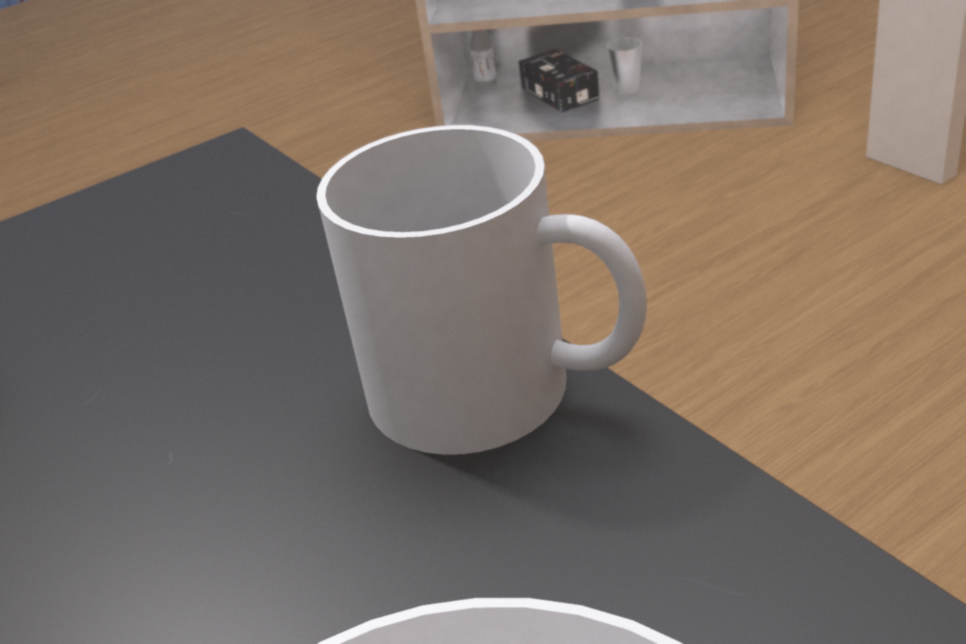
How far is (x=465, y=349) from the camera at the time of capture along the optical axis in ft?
1.27

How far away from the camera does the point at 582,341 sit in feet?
5.25

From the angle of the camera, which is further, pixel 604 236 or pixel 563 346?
pixel 563 346

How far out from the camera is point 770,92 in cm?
215.7

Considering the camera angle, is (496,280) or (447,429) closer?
(496,280)

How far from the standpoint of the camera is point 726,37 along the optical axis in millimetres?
2290

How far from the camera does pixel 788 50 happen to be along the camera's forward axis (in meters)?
1.98

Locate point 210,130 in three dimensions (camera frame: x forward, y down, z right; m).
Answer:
(2.397, -0.423, -0.601)

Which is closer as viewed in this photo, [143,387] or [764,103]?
[143,387]

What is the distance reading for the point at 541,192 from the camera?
0.38 meters

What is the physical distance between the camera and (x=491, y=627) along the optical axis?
291mm

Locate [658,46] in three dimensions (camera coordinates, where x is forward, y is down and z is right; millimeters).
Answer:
(2320, -588, 374)

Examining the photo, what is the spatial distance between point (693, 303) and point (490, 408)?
128.0 cm

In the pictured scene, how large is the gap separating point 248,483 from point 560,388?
0.414ft

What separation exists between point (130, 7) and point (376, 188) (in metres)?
3.06

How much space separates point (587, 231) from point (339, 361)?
146 millimetres

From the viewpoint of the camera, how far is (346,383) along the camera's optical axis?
460 mm

